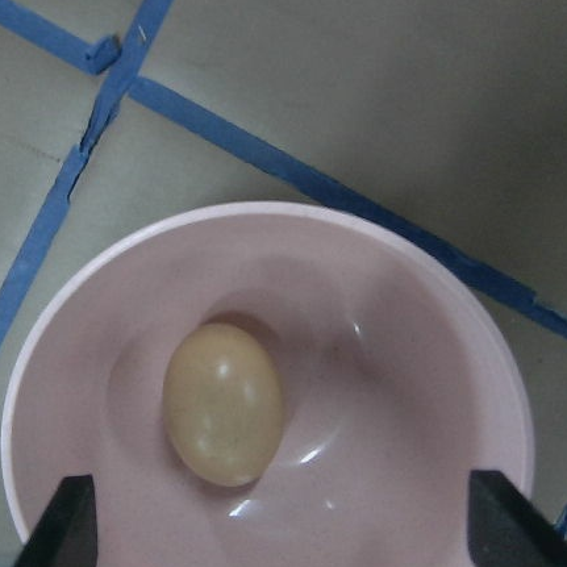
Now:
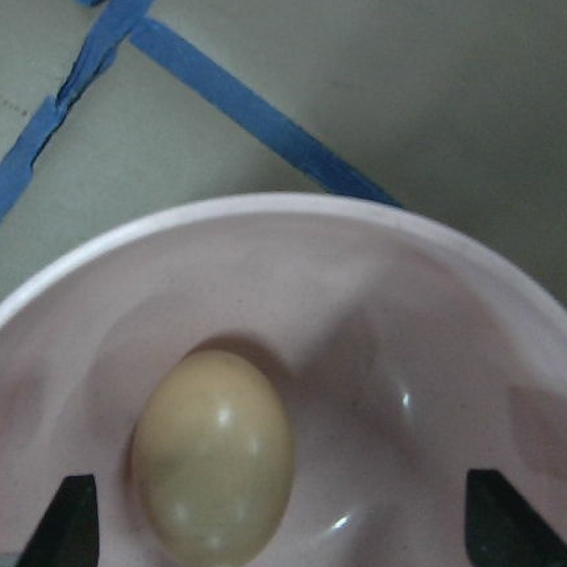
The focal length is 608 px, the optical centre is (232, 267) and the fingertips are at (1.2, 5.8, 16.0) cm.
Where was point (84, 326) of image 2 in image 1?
[118, 311]
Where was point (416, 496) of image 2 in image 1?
[385, 414]
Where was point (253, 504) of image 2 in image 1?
[253, 431]
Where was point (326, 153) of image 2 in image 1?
[289, 158]
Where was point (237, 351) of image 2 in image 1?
[233, 321]
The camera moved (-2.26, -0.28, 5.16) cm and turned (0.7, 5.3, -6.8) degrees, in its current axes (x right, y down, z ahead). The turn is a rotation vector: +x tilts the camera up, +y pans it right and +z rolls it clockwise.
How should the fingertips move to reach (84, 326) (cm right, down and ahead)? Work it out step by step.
Same point in image 1: (118, 311)
Lens distortion: small
With the camera's turn undone = (118, 311) rotated by (-0.7, -5.3, 6.8) degrees = (54, 302)
Shift in x = 54 - 84 = -30 px
Pixels from centre = 54 - 232 = -178 px
Depth = (focal length × move right - pixels from centre × move ahead) / shift = (608 × (-2.26) - (-178) × 5.16) / (-30) = (-1374.08 - (-918.48)) / (-30) = -455.6 / (-30) = 15.2 cm
Right of the camera = (x - centre x) × depth / focal length = (84 - 232) × 15.2 / 608 = -3.7 cm
Down from the camera = (y - centre y) × depth / focal length = (326 - 267) × 15.2 / 608 = 1.5 cm
From the fingertips = (right, down, depth) - fingertips = (-3.7, 1.5, 15.2) - (1.2, 5.8, 16.0) = (-4.9, -4.3, -0.8) cm
Would closing now pinch that exact spot? no
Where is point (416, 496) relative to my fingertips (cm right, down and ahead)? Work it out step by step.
Same point in image 1: (385, 414)
Lens distortion: small
With the camera's turn undone = (385, 414) rotated by (-0.7, -5.3, 6.8) degrees = (308, 433)
Shift in x = 308 - 416 = -108 px
Pixels from centre = 308 - 232 = 76 px
Depth = (focal length × move right - pixels from centre × move ahead) / shift = (608 × (-2.26) - 76 × 5.16) / (-108) = (-1374.08 - 392.16) / (-108) = -1766.24 / (-108) = 16.4 cm
Right of the camera = (x - centre x) × depth / focal length = (416 - 232) × 16.4 / 608 = 5.0 cm
Down from the camera = (y - centre y) × depth / focal length = (496 - 267) × 16.4 / 608 = 6.2 cm
From the fingertips = (right, down, depth) - fingertips = (5.0, 6.2, 16.4) - (1.2, 5.8, 16.0) = (3.8, 0.4, 0.4) cm
Would closing now pinch that exact spot? maybe
